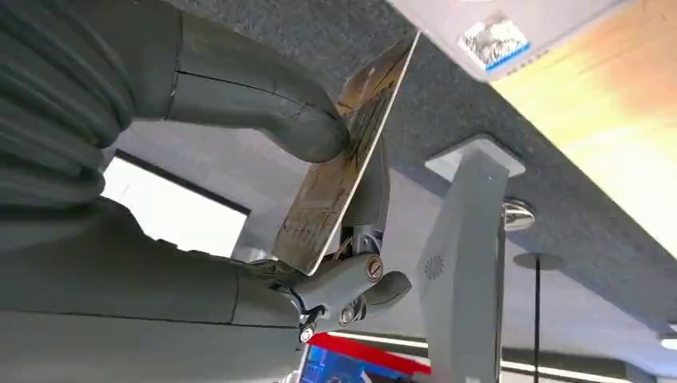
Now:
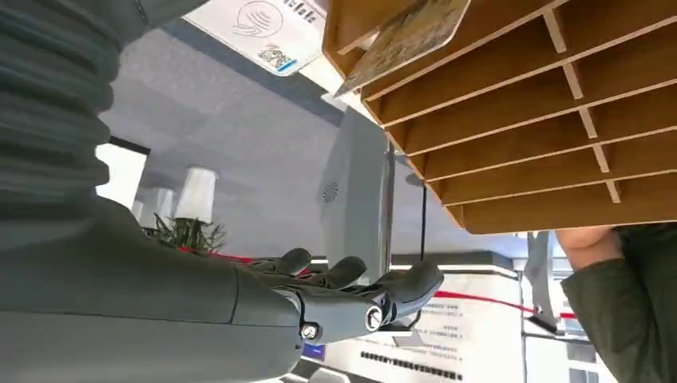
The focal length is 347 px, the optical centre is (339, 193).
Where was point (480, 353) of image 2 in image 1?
out of view
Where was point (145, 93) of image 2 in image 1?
[255, 157]
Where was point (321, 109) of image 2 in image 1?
[423, 177]
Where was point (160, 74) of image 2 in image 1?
[270, 140]
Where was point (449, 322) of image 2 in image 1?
out of view
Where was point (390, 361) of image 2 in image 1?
out of view
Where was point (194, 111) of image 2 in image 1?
[296, 175]
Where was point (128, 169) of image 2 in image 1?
[230, 227]
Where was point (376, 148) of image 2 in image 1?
[489, 220]
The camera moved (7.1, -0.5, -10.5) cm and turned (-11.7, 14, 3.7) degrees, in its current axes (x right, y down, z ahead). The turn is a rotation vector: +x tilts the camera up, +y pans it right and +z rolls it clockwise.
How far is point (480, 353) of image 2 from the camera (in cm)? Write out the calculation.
In image 1: out of view, so can't triangulate
Depth by eye: about 504.8 cm
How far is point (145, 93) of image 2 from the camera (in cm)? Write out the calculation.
In image 1: (255, 157)
Lens distortion: small
With the camera's turn undone = (255, 157) rotated by (11.7, -14, -3.7) degrees = (146, 84)
Disparity in y = 84 - 93 = -9 px, too small to triangulate
Depth by eye: about 184.3 cm
